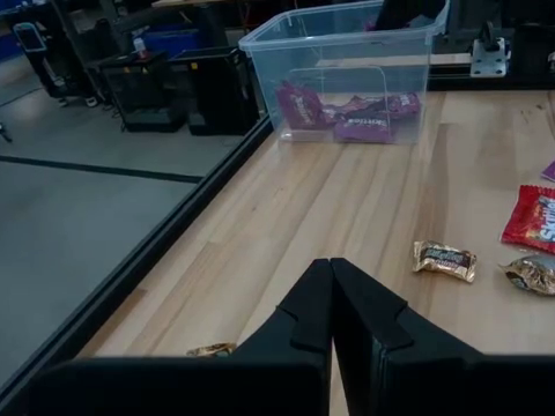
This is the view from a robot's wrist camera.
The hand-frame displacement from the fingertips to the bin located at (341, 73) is 51 mm to the right, 58 mm up and 404 mm forward.
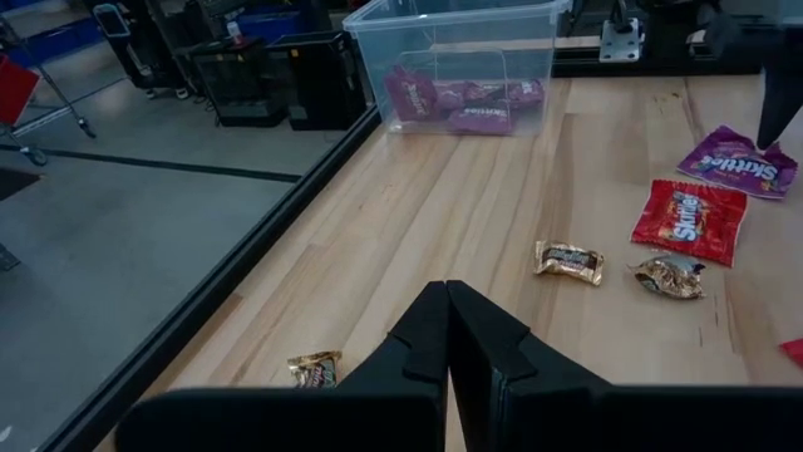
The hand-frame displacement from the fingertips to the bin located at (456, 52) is 47 mm to the right, 87 mm up and 398 mm forward.
